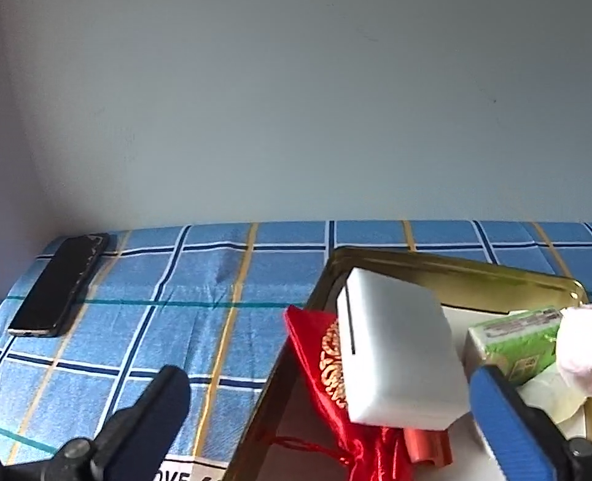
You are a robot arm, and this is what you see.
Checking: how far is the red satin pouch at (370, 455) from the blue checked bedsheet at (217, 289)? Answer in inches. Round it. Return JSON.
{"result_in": 8}
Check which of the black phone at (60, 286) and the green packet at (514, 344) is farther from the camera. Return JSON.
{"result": "black phone"}
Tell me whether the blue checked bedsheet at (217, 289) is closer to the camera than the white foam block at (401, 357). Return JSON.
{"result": false}
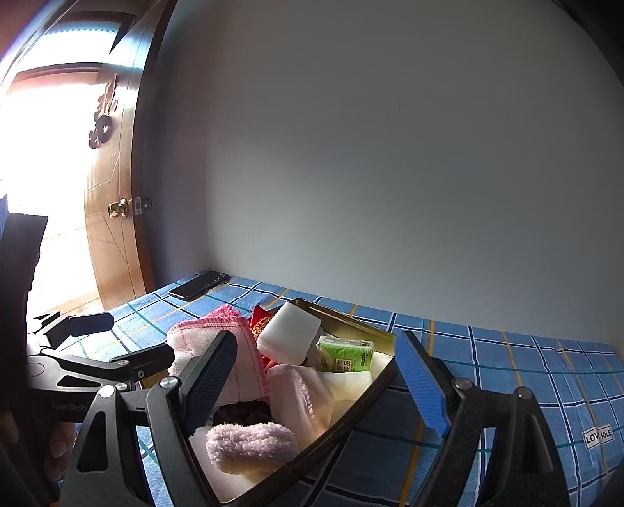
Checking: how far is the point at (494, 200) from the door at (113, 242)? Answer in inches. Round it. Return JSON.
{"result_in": 45}
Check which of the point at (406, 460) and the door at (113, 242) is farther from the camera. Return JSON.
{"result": "door at (113, 242)"}
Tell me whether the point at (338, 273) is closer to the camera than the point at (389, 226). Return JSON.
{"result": false}
